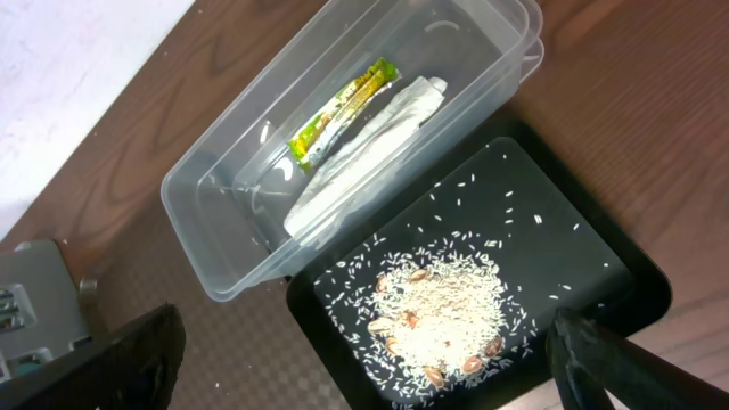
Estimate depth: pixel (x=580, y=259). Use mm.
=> 302 mm
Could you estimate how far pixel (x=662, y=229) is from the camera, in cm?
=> 28.2 cm
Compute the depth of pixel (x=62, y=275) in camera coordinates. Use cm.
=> 52.6 cm
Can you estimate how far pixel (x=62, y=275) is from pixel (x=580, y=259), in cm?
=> 65.3 cm
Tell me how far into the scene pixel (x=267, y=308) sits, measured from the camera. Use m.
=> 0.413 m
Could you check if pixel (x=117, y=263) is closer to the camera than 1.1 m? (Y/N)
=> Y
